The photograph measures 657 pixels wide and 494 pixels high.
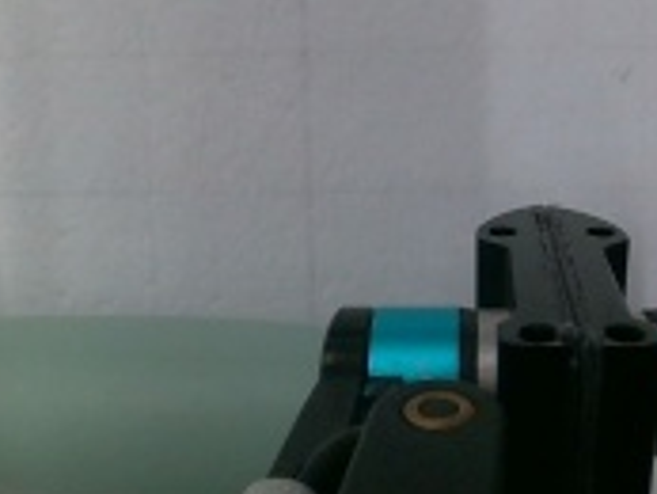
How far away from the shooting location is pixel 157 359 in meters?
0.109

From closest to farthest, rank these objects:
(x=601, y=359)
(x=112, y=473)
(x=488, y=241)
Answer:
(x=601, y=359) → (x=488, y=241) → (x=112, y=473)

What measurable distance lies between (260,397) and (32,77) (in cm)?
6.1

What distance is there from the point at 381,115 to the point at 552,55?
26 mm

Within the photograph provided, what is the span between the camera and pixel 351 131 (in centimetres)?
12.0

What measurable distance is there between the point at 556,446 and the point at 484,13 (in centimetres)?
6.8

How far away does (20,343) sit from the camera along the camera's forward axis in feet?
0.424

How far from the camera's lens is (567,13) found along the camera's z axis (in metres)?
0.113

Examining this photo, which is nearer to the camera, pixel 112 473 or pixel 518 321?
pixel 518 321

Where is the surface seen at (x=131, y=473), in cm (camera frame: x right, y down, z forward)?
(-2.4, 2.8, 10.9)

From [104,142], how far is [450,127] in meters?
0.051

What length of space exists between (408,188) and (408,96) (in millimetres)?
13

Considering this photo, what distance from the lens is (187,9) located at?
123 millimetres

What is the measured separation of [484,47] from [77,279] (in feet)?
0.227

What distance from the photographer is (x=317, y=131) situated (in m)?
0.121

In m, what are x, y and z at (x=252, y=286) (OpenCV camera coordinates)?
(-0.011, 0.006, 0.125)

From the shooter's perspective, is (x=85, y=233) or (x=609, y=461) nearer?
(x=609, y=461)

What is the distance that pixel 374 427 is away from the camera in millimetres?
66

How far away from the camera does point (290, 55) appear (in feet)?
0.397

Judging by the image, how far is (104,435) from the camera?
10.8 centimetres

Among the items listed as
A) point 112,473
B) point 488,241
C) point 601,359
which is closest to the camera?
point 601,359

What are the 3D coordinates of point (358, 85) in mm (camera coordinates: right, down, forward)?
(5, -23, 119)

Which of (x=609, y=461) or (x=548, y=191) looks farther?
(x=548, y=191)
